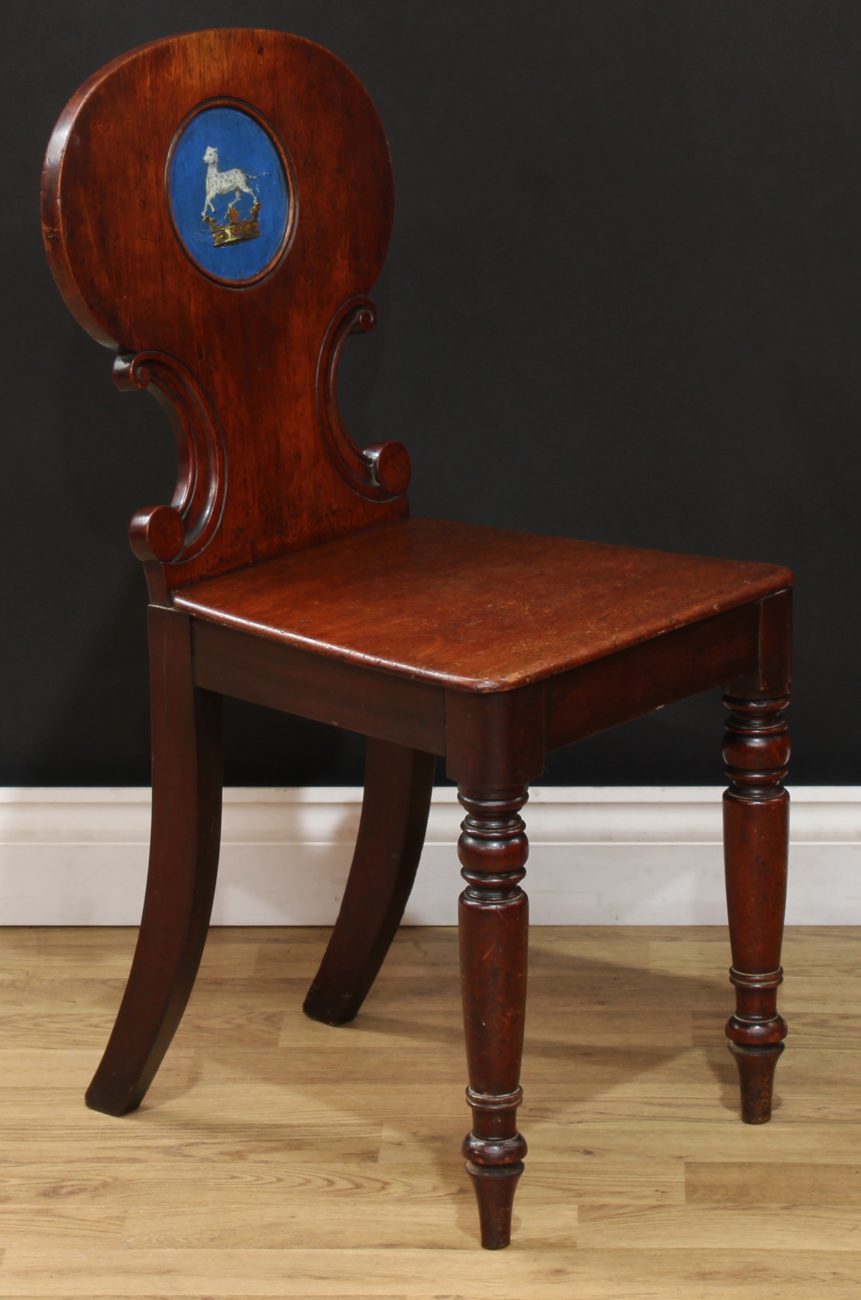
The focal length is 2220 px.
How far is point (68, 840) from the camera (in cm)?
221.0
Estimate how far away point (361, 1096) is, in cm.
191.0
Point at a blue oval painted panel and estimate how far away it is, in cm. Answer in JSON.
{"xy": [228, 194], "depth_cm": 176.8}
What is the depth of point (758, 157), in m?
2.049
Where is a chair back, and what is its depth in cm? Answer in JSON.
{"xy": [231, 282], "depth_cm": 177.9}
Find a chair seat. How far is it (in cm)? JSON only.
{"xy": [475, 602], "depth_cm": 167.2}
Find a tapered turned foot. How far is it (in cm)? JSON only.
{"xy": [493, 998], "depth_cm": 161.4}
